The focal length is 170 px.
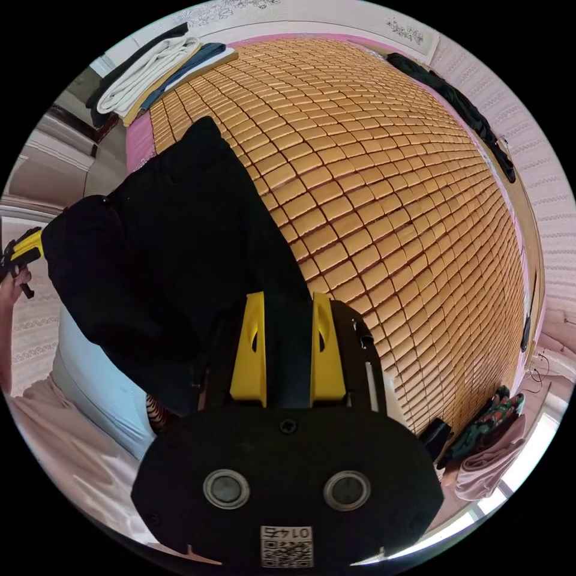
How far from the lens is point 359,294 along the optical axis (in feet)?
0.677

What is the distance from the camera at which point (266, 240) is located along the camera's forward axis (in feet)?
0.626

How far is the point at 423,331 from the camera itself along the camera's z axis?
0.216 meters

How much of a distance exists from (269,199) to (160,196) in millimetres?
159

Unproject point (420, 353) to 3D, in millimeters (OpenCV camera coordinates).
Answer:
(220, 101, 219)

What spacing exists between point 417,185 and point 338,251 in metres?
0.203

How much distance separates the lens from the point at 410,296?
8.26 inches

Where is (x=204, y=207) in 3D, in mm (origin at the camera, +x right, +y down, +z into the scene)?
(-107, -107, 179)

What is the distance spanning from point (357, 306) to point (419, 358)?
16.2cm

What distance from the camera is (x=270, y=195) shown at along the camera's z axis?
0.189 m

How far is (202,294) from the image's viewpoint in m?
0.190

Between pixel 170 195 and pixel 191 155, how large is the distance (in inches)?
2.75

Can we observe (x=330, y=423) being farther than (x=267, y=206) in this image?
No

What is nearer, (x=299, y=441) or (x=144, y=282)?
(x=299, y=441)

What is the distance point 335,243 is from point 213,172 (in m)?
0.188

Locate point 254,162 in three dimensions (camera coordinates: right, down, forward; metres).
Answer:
(-0.047, -0.176, 0.184)

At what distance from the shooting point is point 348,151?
0.188m

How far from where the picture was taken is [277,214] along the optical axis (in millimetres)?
193

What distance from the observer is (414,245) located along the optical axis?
0.204 metres

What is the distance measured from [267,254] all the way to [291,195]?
82 mm

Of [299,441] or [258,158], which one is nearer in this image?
[299,441]
